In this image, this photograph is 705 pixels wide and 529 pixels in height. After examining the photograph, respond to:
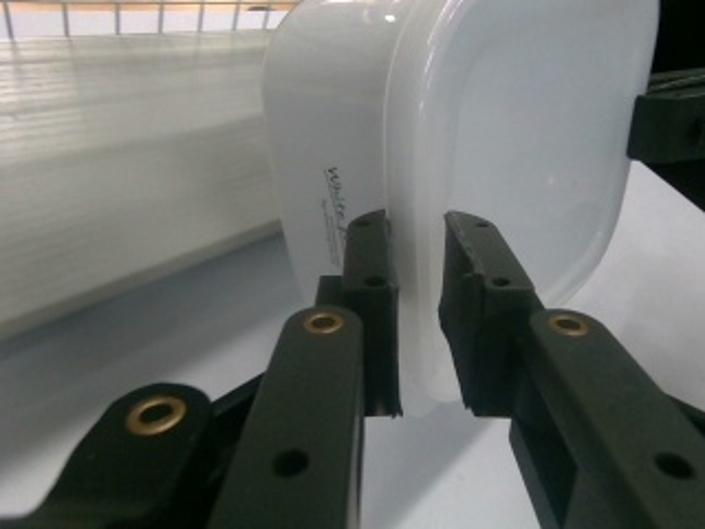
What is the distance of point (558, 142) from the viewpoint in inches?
5.98

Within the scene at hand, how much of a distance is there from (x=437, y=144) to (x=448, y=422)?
147 mm

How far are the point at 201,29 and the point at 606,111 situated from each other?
278mm

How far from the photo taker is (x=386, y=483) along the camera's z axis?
0.610 feet

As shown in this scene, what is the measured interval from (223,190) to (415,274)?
0.473 feet

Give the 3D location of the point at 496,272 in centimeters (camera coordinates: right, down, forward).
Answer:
(2.6, 0.1, 8.4)

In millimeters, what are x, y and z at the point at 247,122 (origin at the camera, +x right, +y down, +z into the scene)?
(-57, -79, 269)

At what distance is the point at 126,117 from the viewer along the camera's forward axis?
23.9 cm

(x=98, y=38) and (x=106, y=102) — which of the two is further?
(x=98, y=38)

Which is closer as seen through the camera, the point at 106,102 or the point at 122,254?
the point at 122,254

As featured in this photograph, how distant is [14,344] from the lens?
0.173 m

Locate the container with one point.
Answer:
(492, 133)

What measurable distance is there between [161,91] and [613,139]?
222 millimetres

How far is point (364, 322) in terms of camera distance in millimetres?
82

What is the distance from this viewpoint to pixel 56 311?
17.3 centimetres

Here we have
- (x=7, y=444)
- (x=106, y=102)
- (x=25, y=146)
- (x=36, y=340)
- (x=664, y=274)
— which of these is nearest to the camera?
(x=7, y=444)

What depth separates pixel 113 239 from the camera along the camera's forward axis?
0.194 m

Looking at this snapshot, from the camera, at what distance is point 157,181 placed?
0.220 m
